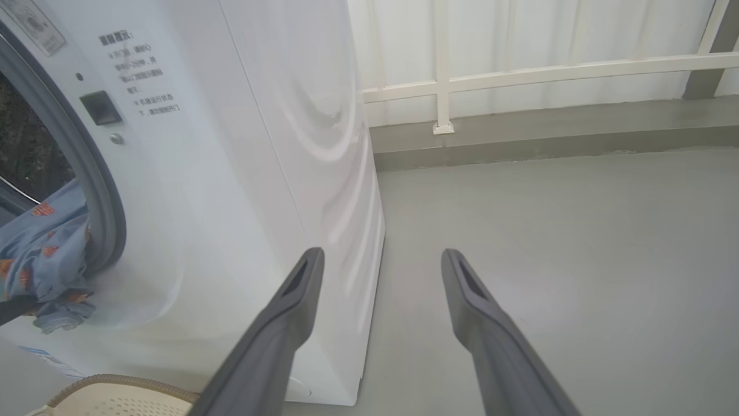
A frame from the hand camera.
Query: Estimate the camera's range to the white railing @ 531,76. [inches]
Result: Approx. 38.4 inches
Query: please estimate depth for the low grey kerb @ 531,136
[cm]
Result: Approx. 95.4 centimetres
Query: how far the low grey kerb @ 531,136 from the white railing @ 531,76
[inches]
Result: Approx. 7.9 inches
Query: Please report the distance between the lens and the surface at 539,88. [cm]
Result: Approx. 107.6 centimetres
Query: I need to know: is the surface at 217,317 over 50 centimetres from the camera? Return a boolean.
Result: False
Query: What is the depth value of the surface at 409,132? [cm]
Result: Approx. 115.8 centimetres
